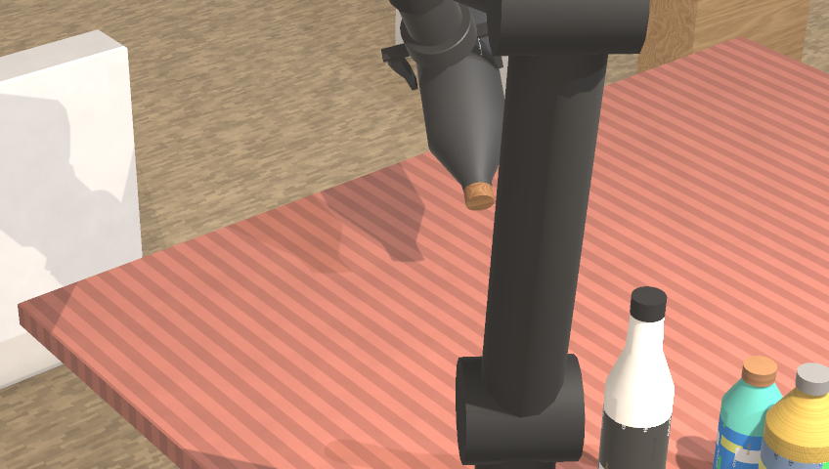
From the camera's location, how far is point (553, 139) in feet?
3.899

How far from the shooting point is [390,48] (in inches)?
71.60

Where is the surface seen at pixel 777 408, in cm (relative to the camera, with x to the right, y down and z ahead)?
(31.2, 15.0, 150.1)

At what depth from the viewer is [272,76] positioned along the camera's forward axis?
3.962 m

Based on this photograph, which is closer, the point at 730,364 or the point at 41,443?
the point at 730,364

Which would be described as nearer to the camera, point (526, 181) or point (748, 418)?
point (526, 181)

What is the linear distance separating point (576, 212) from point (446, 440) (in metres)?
0.485

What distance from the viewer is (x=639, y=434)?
1509 millimetres

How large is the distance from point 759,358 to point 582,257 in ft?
1.441

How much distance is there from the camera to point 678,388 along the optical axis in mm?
1755

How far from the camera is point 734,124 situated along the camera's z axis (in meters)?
2.263

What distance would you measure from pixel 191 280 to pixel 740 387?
65.0 centimetres

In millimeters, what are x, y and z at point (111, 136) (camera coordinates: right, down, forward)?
(-491, -159, 2834)

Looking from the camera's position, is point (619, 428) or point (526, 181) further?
point (619, 428)

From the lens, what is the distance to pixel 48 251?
2.847 metres

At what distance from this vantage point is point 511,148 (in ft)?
3.975

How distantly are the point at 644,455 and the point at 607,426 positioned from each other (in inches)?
1.61
